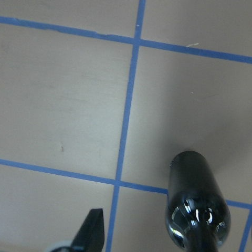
Input: The bottle located at (195, 205), relative to the gripper: left side or right side?
A: left
B: right
Output: B: right
Input: How far off is the bottle located at (195, 205) from whoever took this picture?
A: 26 centimeters
B: 49 centimeters
Output: A: 26 centimeters
